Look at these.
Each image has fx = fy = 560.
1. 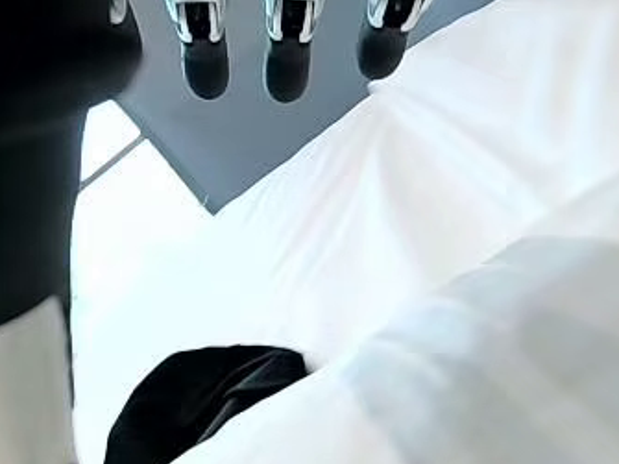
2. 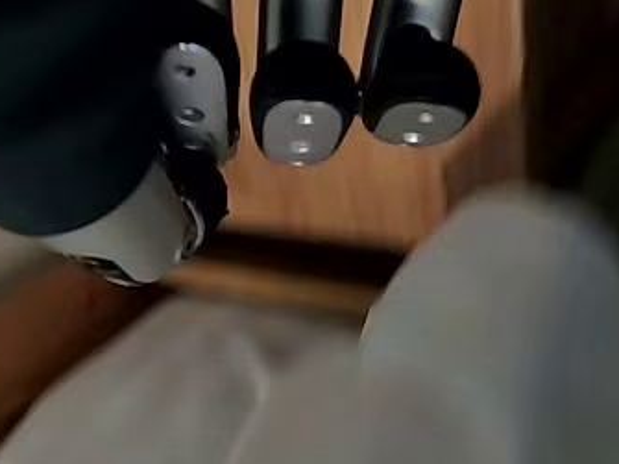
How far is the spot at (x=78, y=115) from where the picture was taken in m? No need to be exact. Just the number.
0.07
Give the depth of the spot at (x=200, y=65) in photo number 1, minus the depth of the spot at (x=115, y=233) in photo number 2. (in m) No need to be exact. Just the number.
0.10
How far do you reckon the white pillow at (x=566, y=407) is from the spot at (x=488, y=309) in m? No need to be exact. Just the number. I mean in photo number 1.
0.05
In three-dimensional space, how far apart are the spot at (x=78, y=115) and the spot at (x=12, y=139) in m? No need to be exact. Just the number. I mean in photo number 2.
0.01
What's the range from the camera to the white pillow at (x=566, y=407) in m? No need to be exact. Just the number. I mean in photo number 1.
0.19
